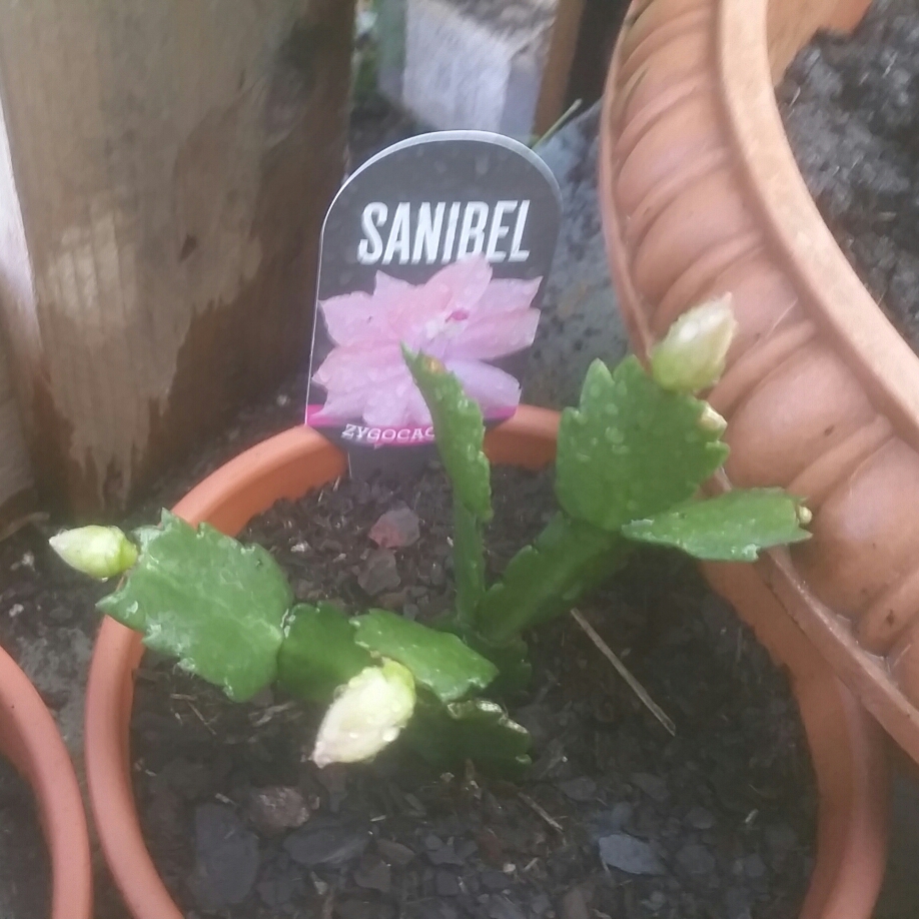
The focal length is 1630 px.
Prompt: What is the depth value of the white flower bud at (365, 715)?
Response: 31.5 centimeters

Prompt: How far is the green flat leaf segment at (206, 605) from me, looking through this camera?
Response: 35.8 centimeters

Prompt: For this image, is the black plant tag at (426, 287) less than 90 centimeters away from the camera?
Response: Yep

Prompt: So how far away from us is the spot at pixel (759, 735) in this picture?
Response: 45.3 centimeters

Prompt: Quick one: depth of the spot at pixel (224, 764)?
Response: 44.6 centimeters

